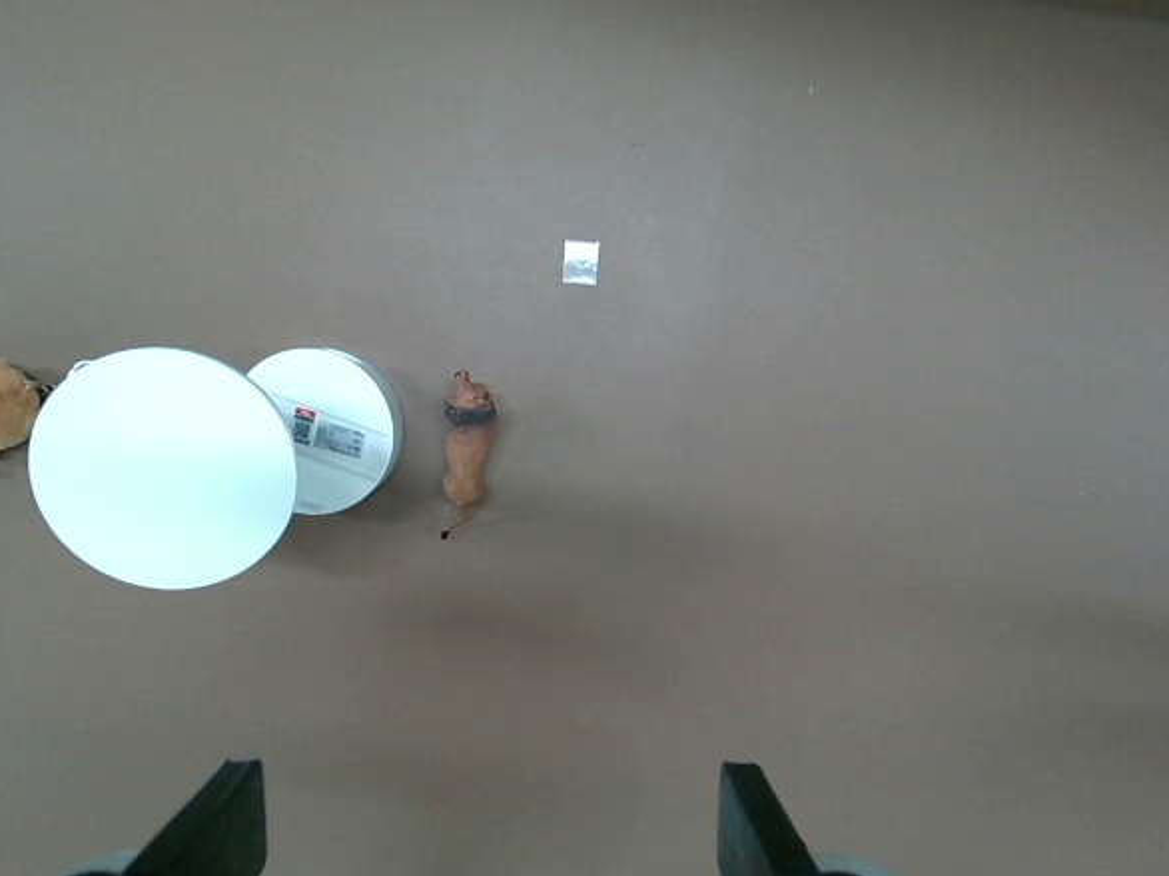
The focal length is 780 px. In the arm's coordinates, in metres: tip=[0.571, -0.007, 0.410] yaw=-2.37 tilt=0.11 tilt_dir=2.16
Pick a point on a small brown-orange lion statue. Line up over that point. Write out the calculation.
Small brown-orange lion statue: pixel (467, 451)
Going straight down, the gripper lands at: (540, 459)
Offset right in the image ≈ -0.048 m
Offset up in the image ≈ 0.013 m
Image right, in the arm's axes = (cos(yaw), sin(yaw)) = (cos(-2.37), sin(-2.37)) = (-0.717, -0.697)
Image up, in the arm's axes = (-sin(yaw), cos(yaw)) = (0.697, -0.717)
Move = offset right × image right + offset up × image up = -0.048 × (-0.717, -0.697) + 0.013 × (0.697, -0.717) = (0.043, 0.024) m
Goal = tip + move = (0.571, -0.007) + (0.043, 0.024) = (0.614, 0.017) m
Length of the move = √(0.043² + 0.024²) = 0.049 m
Lined up before the move (within 0.02 m)? 0.049 ≥ 0.02, so no
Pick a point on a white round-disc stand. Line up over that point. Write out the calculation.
White round-disc stand: pixel (198, 455)
Going straight down, the gripper lands at: (540, 459)
Offset right in the image ≈ -0.153 m
Offset up in the image ≈ 0.040 m
Image right, in the arm's axes = (cos(yaw), sin(yaw)) = (cos(-2.37), sin(-2.37)) = (-0.717, -0.697)
Image up, in the arm's axes = (-sin(yaw), cos(yaw)) = (0.697, -0.717)
Move = offset right × image right + offset up × image up = -0.153 × (-0.717, -0.697) + 0.040 × (0.697, -0.717) = (0.138, 0.078) m
Goal = tip + move = (0.571, -0.007) + (0.138, 0.078) = (0.709, 0.071) m
Length of the move = √(0.138² + 0.078²) = 0.159 m
Lined up before the move (within 0.02 m)? 0.159 ≥ 0.02, so no
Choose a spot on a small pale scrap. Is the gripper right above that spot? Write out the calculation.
Small pale scrap: pixel (581, 262)
Going straight down, the gripper lands at: (540, 459)
Offset right in the image ≈ 0.031 m
Offset up in the image ≈ 0.141 m
Image right, in the arm's axes = (cos(yaw), sin(yaw)) = (cos(-2.37), sin(-2.37)) = (-0.717, -0.697)
Image up, in the arm's axes = (-sin(yaw), cos(yaw)) = (0.697, -0.717)
Move = offset right × image right + offset up × image up = 0.031 × (-0.717, -0.697) + 0.141 × (0.697, -0.717) = (0.076, -0.123) m
Goal = tip + move = (0.571, -0.007) + (0.076, -0.123) = (0.647, -0.130) m
Length of the move = √(0.076² + (-0.123)²) = 0.145 m
Lined up (within 0.02 m)? 0.145 ≥ 0.02, so no
